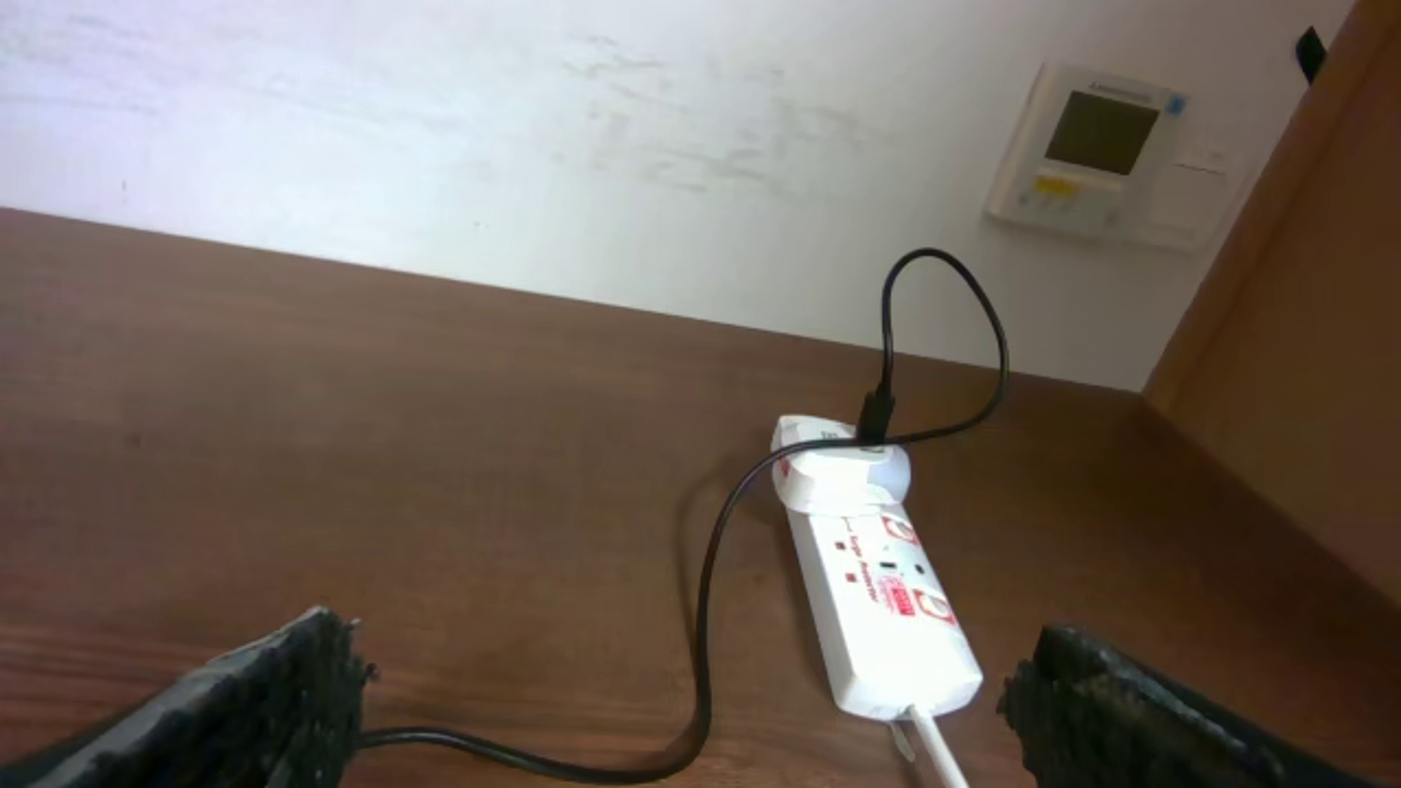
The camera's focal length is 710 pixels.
Input: Hit the wall thermostat from its left side, as seen in the image: would it move toward the picture's middle?
Output: no
Input: If this picture were projected onto a translucent screen, which side would the wall thermostat be on for someone watching from behind it: left or right?
Output: left
Input: In a depth image where larger numbers mean farther from the camera, which would have the smaller value, the power strip or the wall thermostat?
Output: the power strip
